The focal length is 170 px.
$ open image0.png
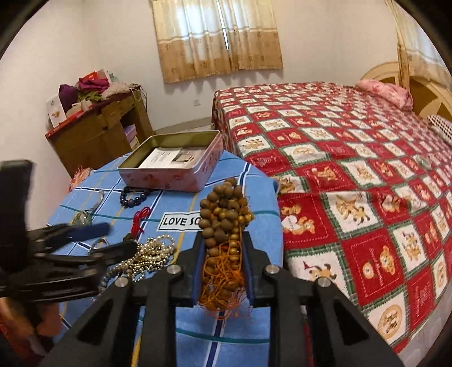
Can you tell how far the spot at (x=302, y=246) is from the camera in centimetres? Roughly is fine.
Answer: 20
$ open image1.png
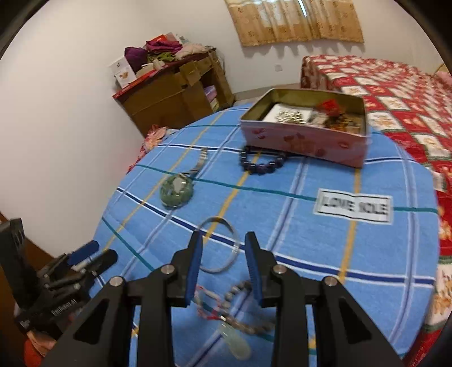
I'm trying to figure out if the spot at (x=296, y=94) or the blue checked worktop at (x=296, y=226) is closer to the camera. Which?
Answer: blue checked worktop at (x=296, y=226)
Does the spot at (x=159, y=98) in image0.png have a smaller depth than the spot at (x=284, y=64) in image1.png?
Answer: No.
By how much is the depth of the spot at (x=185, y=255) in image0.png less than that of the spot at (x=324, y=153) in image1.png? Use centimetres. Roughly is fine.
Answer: 11
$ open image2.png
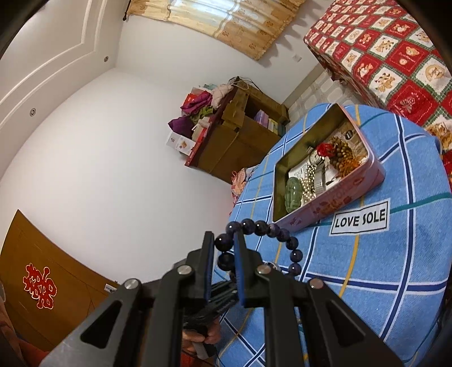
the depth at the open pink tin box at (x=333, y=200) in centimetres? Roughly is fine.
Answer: 19
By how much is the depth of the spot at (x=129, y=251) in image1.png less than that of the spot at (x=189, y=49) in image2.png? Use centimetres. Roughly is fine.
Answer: 133
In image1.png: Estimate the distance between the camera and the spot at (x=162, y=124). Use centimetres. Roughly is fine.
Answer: 123
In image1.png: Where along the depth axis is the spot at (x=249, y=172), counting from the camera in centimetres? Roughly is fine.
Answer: 25
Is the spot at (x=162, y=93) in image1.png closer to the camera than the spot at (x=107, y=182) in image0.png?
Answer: No.
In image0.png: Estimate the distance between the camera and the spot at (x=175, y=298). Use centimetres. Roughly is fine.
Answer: 6
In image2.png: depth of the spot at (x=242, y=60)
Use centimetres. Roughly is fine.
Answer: 160
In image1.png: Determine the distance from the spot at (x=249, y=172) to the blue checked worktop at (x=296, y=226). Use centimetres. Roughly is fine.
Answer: 11
